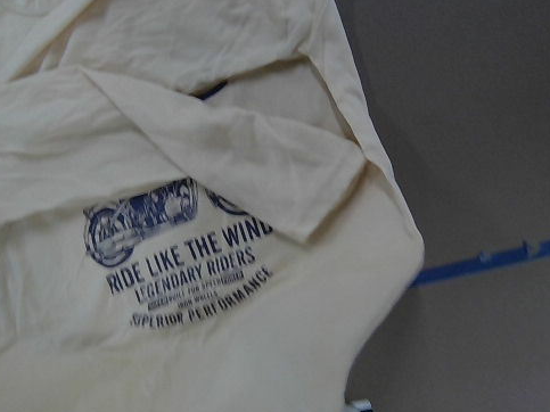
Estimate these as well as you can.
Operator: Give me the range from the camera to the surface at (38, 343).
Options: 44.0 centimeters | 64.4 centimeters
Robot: 44.0 centimeters
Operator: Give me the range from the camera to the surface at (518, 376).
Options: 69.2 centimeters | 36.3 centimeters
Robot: 36.3 centimeters
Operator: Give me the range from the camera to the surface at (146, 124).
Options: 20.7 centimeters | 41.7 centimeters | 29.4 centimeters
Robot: 41.7 centimeters
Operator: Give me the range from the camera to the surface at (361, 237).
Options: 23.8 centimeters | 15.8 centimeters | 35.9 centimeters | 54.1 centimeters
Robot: 35.9 centimeters
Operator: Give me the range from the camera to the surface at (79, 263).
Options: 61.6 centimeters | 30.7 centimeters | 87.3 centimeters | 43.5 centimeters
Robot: 43.5 centimeters
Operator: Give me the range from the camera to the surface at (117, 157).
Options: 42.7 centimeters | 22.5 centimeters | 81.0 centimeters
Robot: 42.7 centimeters
